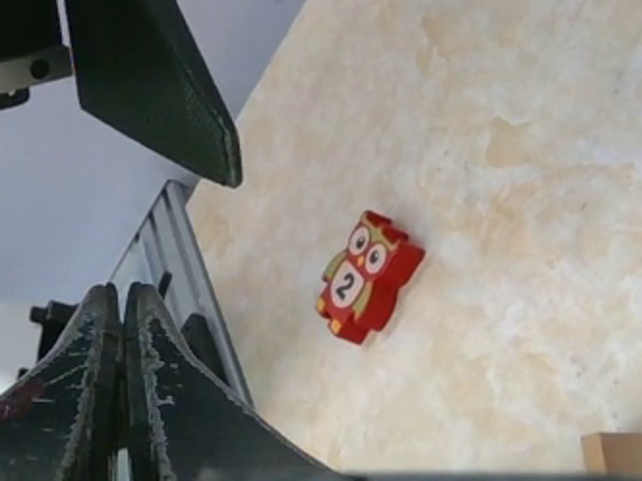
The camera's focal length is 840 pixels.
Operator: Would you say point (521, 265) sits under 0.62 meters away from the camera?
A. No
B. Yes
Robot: B
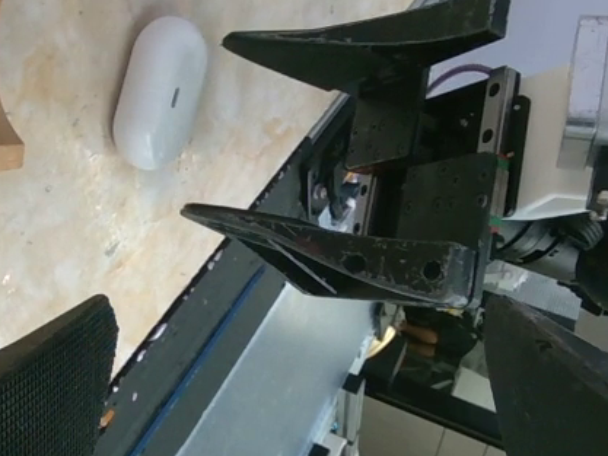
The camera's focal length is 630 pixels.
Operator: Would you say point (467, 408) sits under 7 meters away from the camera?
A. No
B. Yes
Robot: B
